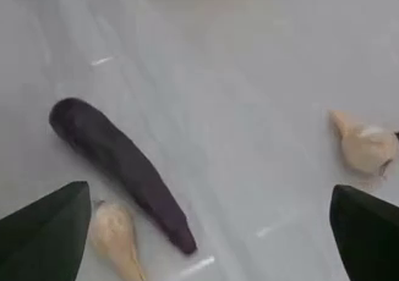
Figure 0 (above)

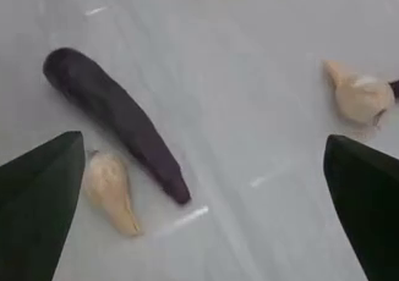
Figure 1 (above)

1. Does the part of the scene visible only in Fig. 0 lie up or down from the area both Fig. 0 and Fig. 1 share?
up
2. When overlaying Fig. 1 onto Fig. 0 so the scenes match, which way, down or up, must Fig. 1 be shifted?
down
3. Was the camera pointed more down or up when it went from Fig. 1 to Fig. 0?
up
